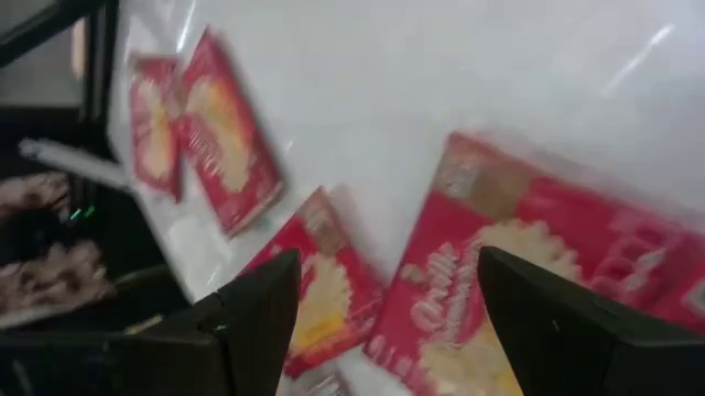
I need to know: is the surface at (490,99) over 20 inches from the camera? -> No
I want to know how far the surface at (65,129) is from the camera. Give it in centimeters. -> About 51.8 centimeters
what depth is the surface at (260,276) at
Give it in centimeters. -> About 8.2 centimeters
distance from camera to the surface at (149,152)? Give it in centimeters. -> About 42.2 centimeters
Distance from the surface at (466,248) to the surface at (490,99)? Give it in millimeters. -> About 74 millimeters
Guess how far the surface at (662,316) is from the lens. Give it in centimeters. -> About 13.7 centimeters
